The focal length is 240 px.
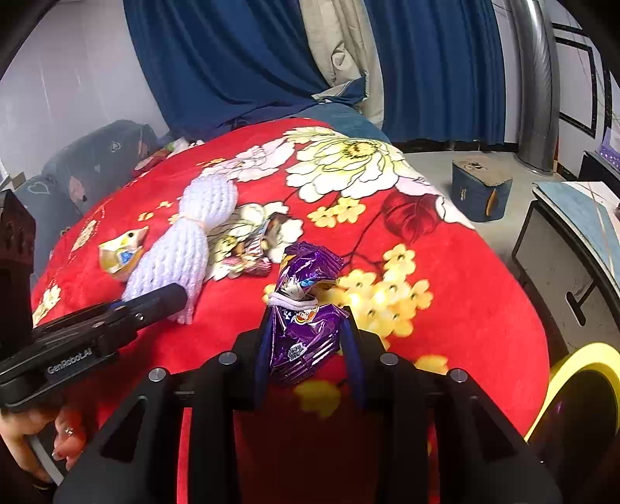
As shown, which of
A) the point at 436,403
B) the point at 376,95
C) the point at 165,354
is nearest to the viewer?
the point at 436,403

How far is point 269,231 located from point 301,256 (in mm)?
66

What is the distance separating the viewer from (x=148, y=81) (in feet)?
3.404

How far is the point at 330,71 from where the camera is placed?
1120mm

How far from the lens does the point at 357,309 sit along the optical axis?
124 millimetres

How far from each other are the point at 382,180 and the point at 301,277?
134 millimetres

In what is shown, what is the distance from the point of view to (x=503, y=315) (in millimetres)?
93

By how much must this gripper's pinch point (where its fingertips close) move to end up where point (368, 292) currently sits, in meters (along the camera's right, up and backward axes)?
(0.033, 0.015, -0.002)

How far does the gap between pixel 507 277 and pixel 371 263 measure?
9.2 cm

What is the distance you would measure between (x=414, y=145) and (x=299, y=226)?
181.6 centimetres

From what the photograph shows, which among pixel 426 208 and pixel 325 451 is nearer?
pixel 325 451

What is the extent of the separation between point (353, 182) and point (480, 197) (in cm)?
99.7

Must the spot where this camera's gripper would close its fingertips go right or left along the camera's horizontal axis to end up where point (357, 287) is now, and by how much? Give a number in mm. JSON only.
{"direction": "right", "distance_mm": 28}

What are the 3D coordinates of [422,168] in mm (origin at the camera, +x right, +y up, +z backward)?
(765, 580, -1396)

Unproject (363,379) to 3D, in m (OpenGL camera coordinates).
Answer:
(0.018, -0.041, -0.069)

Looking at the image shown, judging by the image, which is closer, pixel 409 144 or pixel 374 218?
pixel 374 218

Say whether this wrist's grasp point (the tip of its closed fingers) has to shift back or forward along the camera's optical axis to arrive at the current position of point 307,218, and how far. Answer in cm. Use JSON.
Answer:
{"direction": "forward", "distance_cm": 7.2}

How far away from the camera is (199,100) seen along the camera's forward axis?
3.807 ft

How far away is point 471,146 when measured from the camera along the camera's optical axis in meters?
1.488

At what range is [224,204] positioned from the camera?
0.627 ft

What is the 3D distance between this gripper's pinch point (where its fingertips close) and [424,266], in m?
0.075

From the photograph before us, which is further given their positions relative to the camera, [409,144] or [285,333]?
[409,144]

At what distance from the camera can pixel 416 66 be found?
1.101 metres

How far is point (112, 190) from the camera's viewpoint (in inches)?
41.15

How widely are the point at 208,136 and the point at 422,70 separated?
1.477 meters

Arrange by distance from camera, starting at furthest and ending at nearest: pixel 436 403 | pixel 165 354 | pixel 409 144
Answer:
pixel 409 144
pixel 165 354
pixel 436 403

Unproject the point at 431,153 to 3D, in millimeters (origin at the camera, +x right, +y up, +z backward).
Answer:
(962, 792, -1553)
